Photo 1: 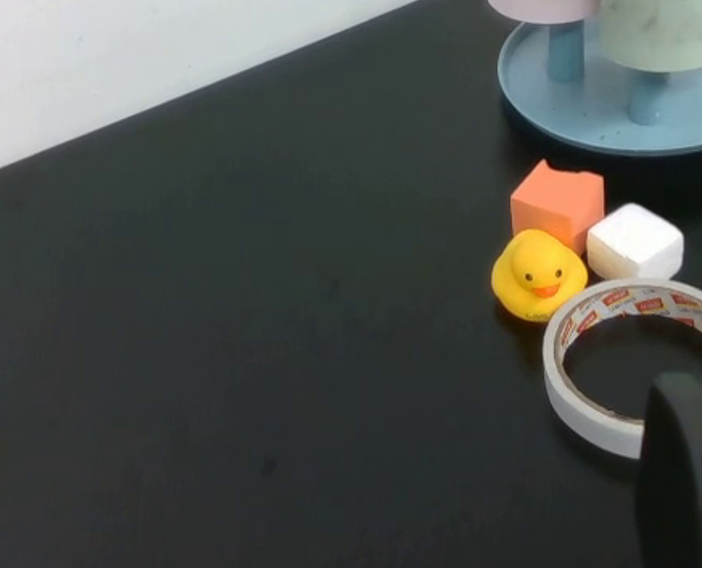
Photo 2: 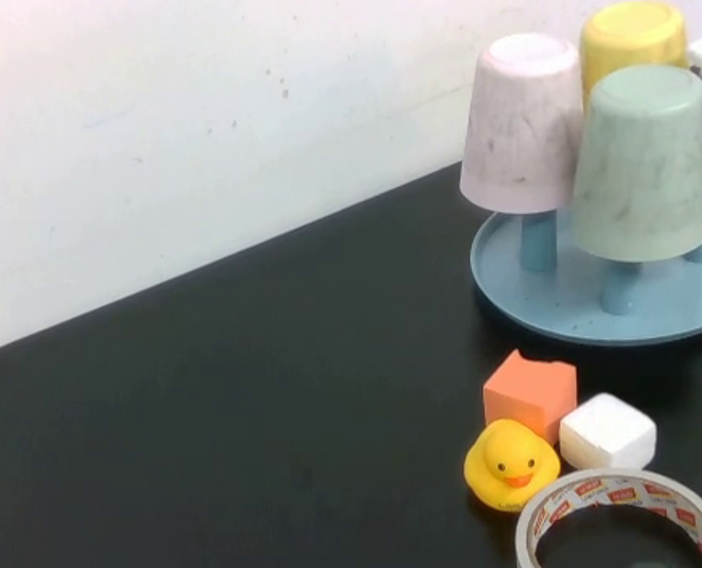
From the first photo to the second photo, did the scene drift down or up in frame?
down

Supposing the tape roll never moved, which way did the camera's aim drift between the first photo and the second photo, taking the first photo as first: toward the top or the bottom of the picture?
the top

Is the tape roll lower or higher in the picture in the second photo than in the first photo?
lower

